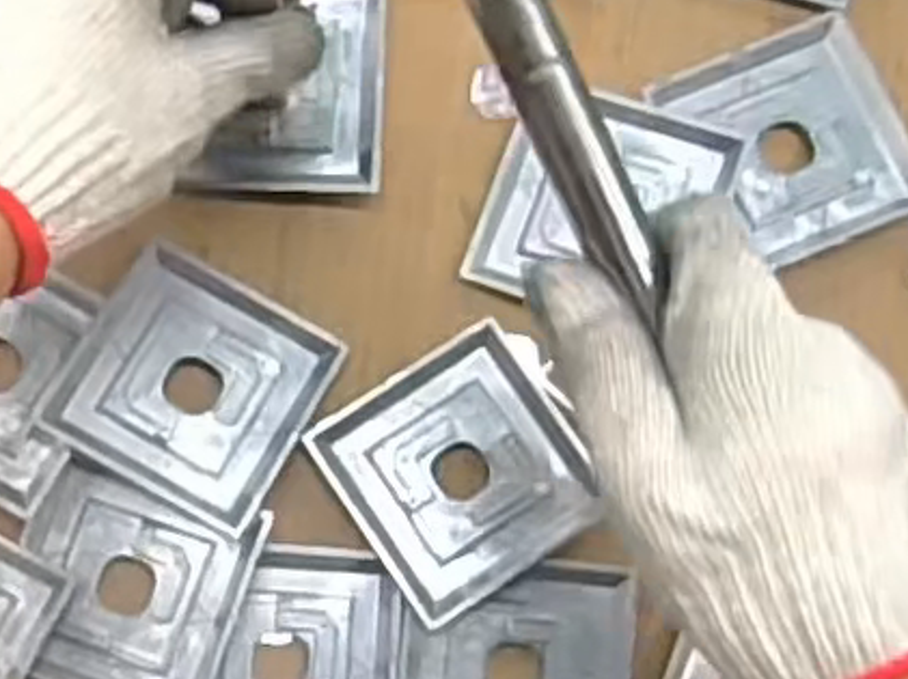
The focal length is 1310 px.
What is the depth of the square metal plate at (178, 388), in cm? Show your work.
Endpoints: (89, 331), (294, 445)
Actual size: about 9.1 cm
Size in the image = sqrt((294 - 89)^2 + (445 - 331)^2) = 235 px
Distance = focal length * actual size / size in the image = 1310 * 9.1 / 235 = 50.7 cm
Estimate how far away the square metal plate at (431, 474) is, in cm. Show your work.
Endpoints: (356, 529), (555, 397)
Actual size: about 9.3 cm
Size in the image = sqrt((555 - 356)^2 + (529 - 397)^2) = 239 px
Distance = focal length * actual size / size in the image = 1310 * 9.3 / 239 = 51.0 cm
